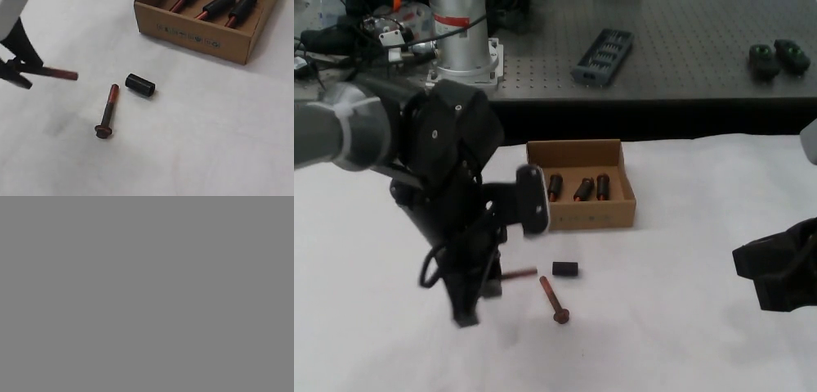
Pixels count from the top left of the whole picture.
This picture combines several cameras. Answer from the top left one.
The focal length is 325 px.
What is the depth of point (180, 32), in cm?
38.9
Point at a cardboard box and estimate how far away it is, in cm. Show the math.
Pixel: (201, 38)
Edge pixels: (137, 24), (265, 24)
Size in the image = 265 − 137 = 128 px
Actual size ≈ 15.3 cm
Depth = focal length × actual size ÷ size in the image = 325 × 15.3 ÷ 128 = 38.8 cm
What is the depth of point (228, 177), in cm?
32.6
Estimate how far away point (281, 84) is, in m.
0.358
